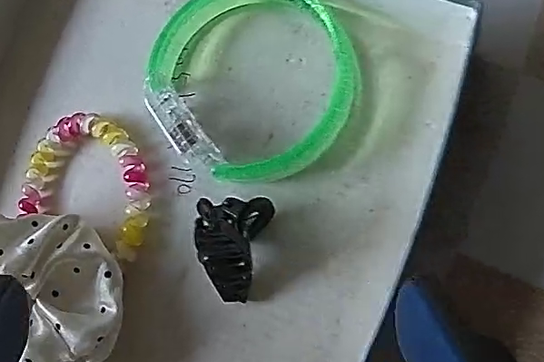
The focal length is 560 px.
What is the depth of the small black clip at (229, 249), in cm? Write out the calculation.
Real size ~ 3.6 cm
Opposite edges: (223, 300), (237, 198)
Apparent size = sqrt((237 - 223)**2 + (300 - 198)**2) = 103 px
Depth = focal length * real size / apparent size = 560 * 3.6 / 103 = 19.6 cm
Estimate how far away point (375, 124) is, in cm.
18.5
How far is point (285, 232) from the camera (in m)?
0.19
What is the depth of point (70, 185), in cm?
22.6
